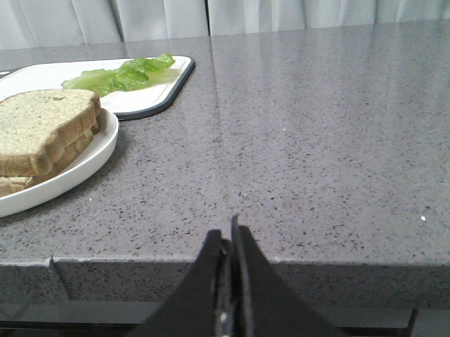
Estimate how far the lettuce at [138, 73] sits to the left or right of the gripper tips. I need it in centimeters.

Left by 11.7 centimeters

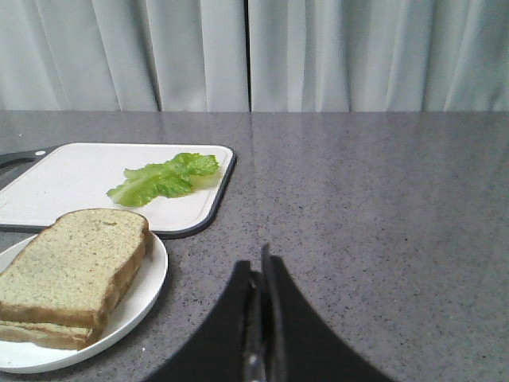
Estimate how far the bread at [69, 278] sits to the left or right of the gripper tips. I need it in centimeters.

Left by 16.1 centimeters

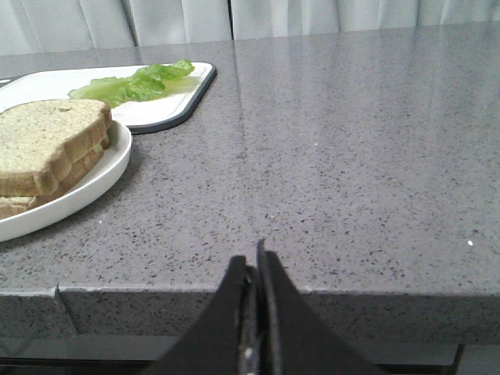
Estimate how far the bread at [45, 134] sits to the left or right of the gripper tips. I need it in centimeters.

Left by 15.9 centimeters

